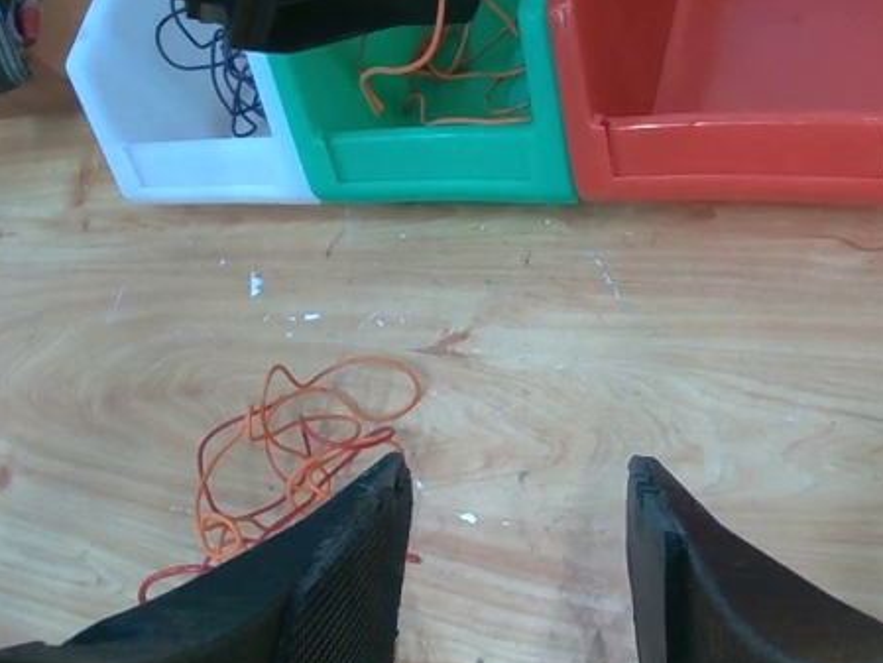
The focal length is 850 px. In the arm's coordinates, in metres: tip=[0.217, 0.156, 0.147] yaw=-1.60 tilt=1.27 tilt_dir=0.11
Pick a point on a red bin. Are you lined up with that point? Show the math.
Red bin: at (762, 20)
Where the gripper would land if it went straight down: (711, 577)
Offset right in the image ≈ 0.034 m
Offset up in the image ≈ 0.208 m
Image right, in the arm's axes = (cos(yaw), sin(yaw)) = (cos(-1.60), sin(-1.60)) = (-0.029, -1.000)
Image up, in the arm's axes = (-sin(yaw), cos(yaw)) = (1.000, -0.029)
Move = offset right × image right + offset up × image up = 0.034 × (-0.029, -1.000) + 0.208 × (1.000, -0.029) = (0.207, -0.040) m
New position = tip + move = (0.217, 0.156) + (0.207, -0.040) = (0.424, 0.116) m
Distance to move = √(0.207² + (-0.040)²) = 0.211 m
Lined up (within 0.02 m)? 0.211 ≥ 0.02, so no
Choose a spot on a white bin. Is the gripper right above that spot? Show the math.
White bin: at (177, 158)
Where the gripper would land if it went straight down: (711, 577)
Offset right in the image ≈ -0.223 m
Offset up in the image ≈ 0.191 m
Image right, in the arm's axes = (cos(yaw), sin(yaw)) = (cos(-1.60), sin(-1.60)) = (-0.029, -1.000)
Image up, in the arm's axes = (-sin(yaw), cos(yaw)) = (1.000, -0.029)
Move = offset right × image right + offset up × image up = -0.223 × (-0.029, -1.000) + 0.191 × (1.000, -0.029) = (0.197, 0.217) m
New position = tip + move = (0.217, 0.156) + (0.197, 0.217) = (0.414, 0.373) m
Distance to move = √(0.197² + 0.217²) = 0.293 m
Lined up (within 0.02 m)? 0.293 ≥ 0.02, so no
